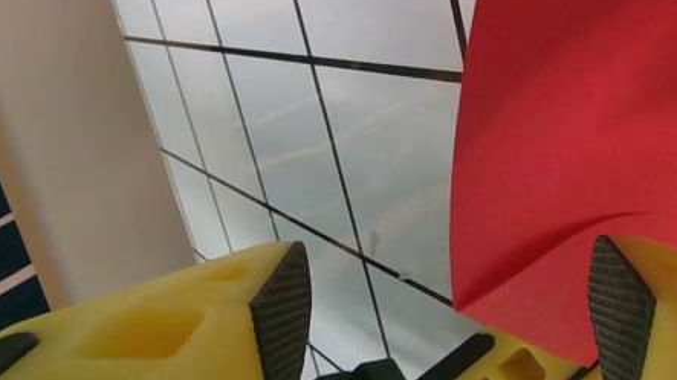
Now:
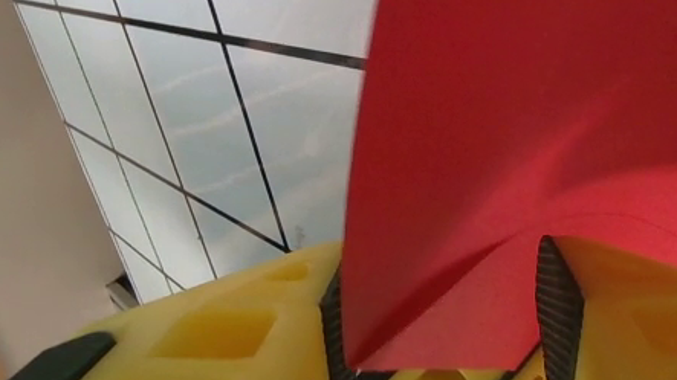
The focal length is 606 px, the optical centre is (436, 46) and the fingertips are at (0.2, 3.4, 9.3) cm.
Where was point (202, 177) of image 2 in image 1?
[288, 193]
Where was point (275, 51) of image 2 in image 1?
[361, 68]
